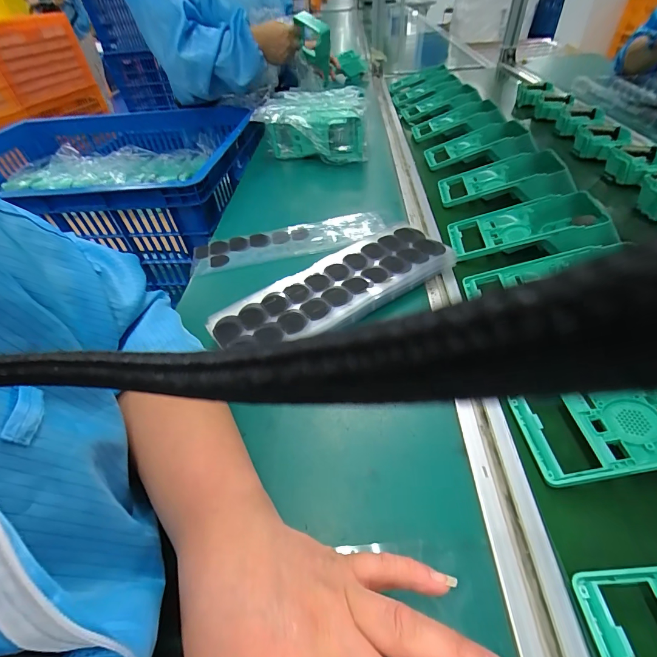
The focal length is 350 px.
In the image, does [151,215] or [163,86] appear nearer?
[151,215]

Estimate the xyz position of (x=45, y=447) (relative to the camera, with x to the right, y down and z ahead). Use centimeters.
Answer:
(-13.2, 5.6, 16.3)

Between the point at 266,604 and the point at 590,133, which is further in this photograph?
the point at 590,133

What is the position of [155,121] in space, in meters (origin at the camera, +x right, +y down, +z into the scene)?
(-0.501, -0.597, 1.005)

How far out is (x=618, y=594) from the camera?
0.207 m

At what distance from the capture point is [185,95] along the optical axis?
37.70 inches

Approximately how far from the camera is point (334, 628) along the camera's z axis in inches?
6.09

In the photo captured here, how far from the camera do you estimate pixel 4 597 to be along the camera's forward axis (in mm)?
119

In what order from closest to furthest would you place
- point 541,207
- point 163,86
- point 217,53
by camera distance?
point 541,207 < point 217,53 < point 163,86

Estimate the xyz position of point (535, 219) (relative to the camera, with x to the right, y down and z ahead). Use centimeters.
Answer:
(27.9, -14.6, 46.8)

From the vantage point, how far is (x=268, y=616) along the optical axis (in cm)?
15.4

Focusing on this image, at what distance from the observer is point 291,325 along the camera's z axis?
351 millimetres

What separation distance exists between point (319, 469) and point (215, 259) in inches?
13.80

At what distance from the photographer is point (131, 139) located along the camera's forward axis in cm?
105.0

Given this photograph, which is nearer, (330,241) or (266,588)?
(266,588)

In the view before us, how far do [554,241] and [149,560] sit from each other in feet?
1.595

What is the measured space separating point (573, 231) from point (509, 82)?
3.722 ft

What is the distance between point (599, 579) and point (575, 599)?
0.062 feet

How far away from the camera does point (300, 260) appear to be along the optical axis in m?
0.482

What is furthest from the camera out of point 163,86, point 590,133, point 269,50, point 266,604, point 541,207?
point 163,86

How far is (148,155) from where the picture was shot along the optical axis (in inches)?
40.31

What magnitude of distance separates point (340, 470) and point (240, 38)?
1.095 meters

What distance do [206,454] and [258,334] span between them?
15.4cm
